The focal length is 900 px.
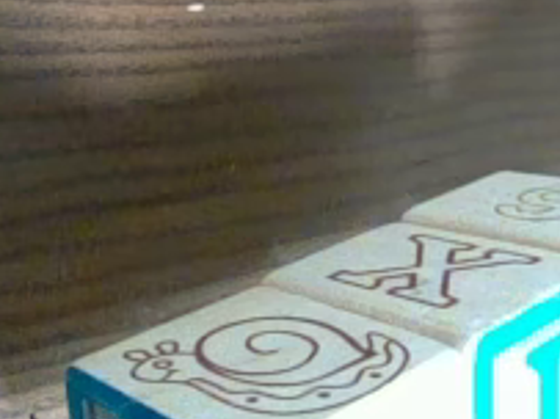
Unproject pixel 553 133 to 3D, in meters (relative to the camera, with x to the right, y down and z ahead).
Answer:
(0.060, -0.018, 0.222)

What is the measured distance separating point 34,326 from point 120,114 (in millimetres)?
33

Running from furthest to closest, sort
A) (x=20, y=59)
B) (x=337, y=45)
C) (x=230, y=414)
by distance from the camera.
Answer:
1. (x=337, y=45)
2. (x=20, y=59)
3. (x=230, y=414)

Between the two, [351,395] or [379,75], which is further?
[379,75]

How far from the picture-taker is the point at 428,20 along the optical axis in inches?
7.16

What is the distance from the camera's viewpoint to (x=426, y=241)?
0.409 feet

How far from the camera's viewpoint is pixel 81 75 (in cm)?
12.3

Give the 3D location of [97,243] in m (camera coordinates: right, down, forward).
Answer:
(-0.026, 0.005, 0.129)

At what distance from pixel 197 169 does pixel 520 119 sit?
0.10 metres

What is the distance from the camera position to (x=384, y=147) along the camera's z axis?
0.18 meters

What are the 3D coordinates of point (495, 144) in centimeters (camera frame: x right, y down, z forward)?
(4.4, -1.4, 20.5)

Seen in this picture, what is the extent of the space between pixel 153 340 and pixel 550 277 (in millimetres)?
46

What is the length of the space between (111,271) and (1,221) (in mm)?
21

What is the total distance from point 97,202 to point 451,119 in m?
0.09

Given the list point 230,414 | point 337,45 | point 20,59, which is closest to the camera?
point 230,414

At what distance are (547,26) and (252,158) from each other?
9.5cm

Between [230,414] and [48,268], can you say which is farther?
[48,268]

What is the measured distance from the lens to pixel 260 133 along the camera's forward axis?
0.496 feet

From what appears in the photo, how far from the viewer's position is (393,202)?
7.12 inches

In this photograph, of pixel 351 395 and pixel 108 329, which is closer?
pixel 351 395

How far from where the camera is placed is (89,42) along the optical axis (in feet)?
0.40

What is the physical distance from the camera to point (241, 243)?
0.496ft

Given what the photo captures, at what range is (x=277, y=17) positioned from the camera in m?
0.15
